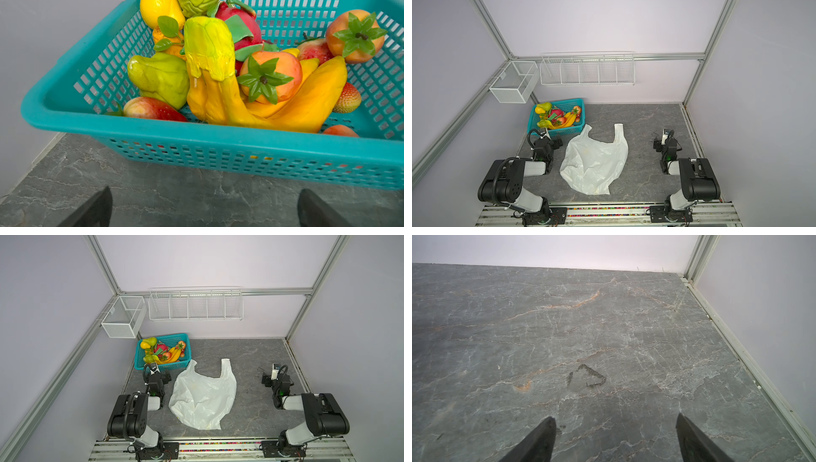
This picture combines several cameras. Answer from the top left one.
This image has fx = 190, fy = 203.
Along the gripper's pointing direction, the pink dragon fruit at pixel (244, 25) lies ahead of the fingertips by 5.9 inches.
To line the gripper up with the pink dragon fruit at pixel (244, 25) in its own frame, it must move 2.3 inches up.
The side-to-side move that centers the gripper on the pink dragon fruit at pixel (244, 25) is 2.0 inches right.
